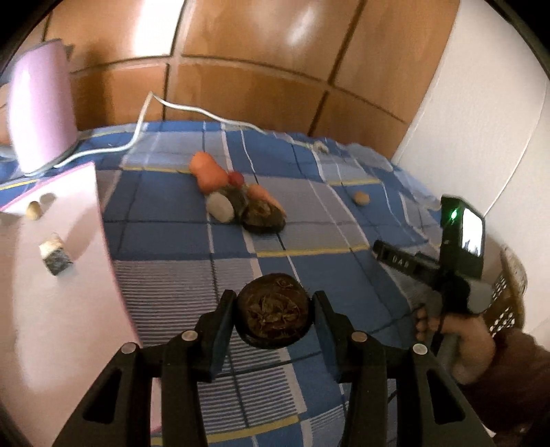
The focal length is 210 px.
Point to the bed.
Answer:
(179, 248)

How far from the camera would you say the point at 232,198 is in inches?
8.58

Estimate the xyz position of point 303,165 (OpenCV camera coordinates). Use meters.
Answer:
(0.058, -0.141, 0.382)

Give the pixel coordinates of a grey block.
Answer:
(56, 259)

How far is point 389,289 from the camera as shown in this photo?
9.14 inches

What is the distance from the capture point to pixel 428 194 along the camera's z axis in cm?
54.5

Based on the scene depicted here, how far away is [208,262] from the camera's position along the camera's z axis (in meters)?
0.192

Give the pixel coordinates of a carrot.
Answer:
(266, 198)

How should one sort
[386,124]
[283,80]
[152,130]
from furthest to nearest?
[386,124] > [283,80] > [152,130]

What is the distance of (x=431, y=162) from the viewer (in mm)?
544

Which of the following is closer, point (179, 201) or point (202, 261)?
point (202, 261)

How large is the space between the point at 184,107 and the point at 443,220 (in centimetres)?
47.2

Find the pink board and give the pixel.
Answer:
[52, 309]

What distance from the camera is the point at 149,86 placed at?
31.5 centimetres

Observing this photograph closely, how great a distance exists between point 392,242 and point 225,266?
26.6 centimetres

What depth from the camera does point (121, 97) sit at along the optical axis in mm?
302

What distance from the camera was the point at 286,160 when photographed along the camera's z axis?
1.249 ft

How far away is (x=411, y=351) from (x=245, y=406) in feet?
0.386

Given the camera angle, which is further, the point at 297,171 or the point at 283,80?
the point at 283,80

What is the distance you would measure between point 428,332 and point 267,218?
23.2 centimetres

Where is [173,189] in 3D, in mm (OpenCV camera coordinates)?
(-128, -64, 246)
